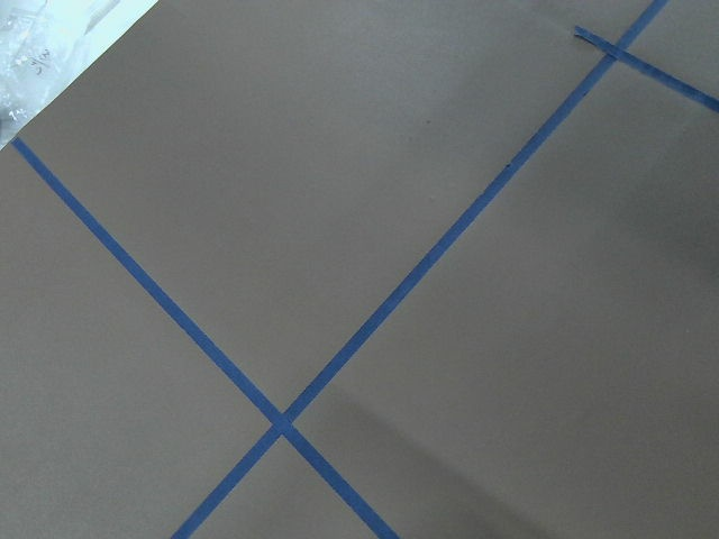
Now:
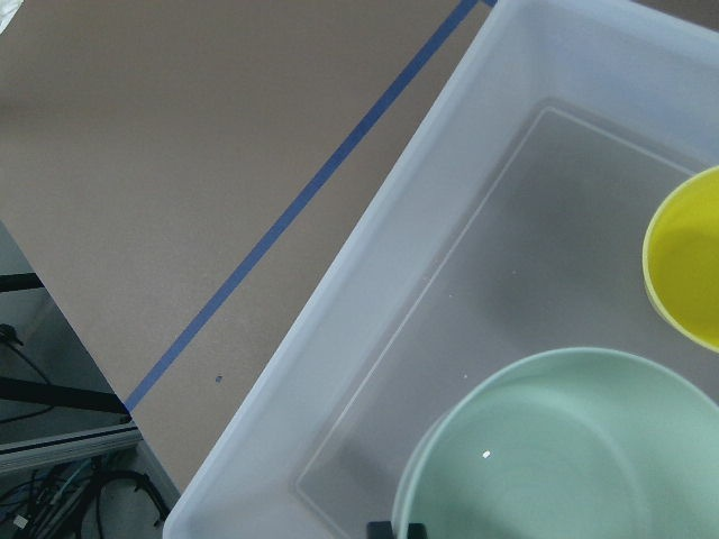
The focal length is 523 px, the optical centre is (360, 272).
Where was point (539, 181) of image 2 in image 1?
out of view
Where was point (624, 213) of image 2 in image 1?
out of view
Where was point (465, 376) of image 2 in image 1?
out of view
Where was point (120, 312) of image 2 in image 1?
out of view
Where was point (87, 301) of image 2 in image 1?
out of view
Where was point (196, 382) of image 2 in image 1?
out of view
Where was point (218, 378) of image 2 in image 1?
out of view
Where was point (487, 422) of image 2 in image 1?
out of view
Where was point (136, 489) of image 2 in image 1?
out of view
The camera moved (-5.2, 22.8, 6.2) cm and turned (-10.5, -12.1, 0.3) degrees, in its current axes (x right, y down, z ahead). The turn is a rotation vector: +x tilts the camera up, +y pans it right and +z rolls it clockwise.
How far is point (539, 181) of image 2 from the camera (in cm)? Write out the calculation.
Same point in image 1: out of view, so can't triangulate
Depth: about 30.7 cm
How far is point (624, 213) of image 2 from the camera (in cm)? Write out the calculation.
Same point in image 1: out of view, so can't triangulate
Depth: about 28.8 cm
